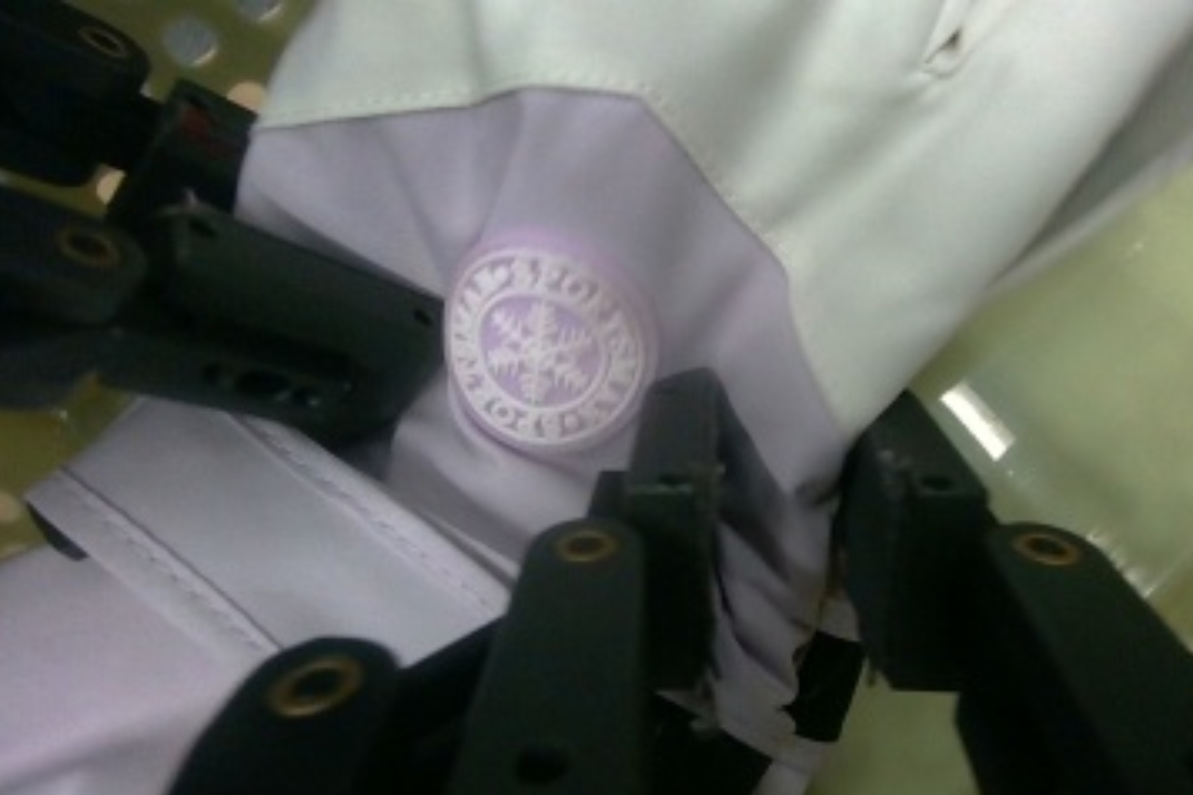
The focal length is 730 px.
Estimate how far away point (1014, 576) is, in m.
0.064
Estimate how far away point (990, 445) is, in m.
0.150
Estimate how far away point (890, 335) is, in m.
0.086
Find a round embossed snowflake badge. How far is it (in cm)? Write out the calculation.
Position in the image: (553, 359)
Opposite edges: (446, 349), (653, 349)
Size in pixels = 653 − 446 = 207 px
True size ≈ 2.5 cm
Depth = focal length × true size / size in pixels = 730 × 2.5 / 207 = 8.8 cm
